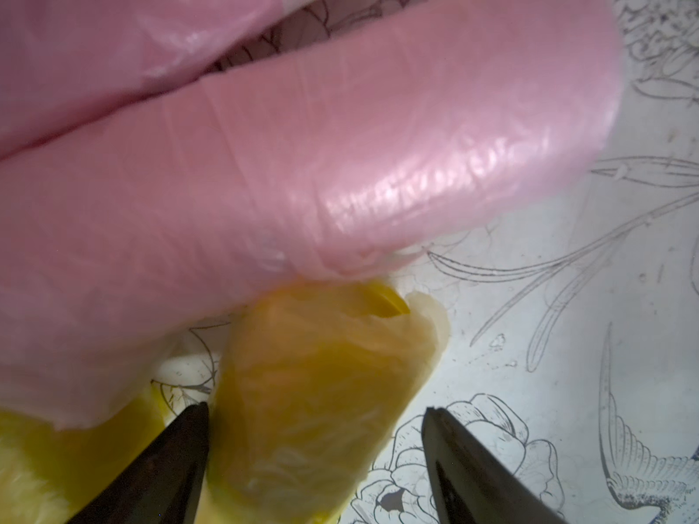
Prompt: Estimate the distance from the camera to the yellow roll at pixel (313, 385). Use cm.
Response: around 6.7 cm

Prompt: How far from the camera would you say the spot at pixel (466, 465) is, in cm?
Response: around 8.1 cm

Prompt: 8.7 cm: is the spot at pixel (655, 242) farther than that from the camera? Return a boolean.
Response: true

Prompt: Calculate the distance from the yellow roll at pixel (313, 385) to the spot at pixel (655, 242). Use cm.
Response: around 15.1 cm

Prompt: Give me the depth of the spot at pixel (581, 507). Use cm.
Response: around 18.1 cm

Prompt: How distant is the spot at pixel (581, 507) from the spot at pixel (466, 465), in cm?
Response: around 16.1 cm

